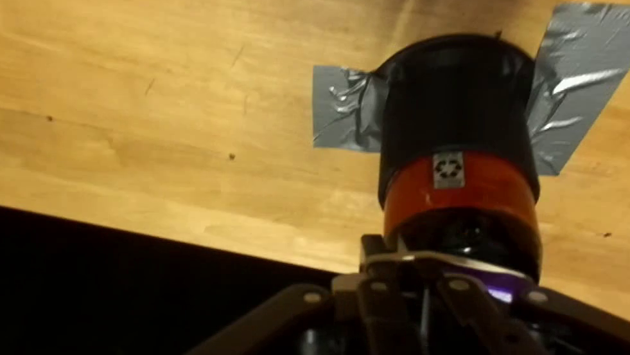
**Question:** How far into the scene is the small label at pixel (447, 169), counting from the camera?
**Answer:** 215 mm

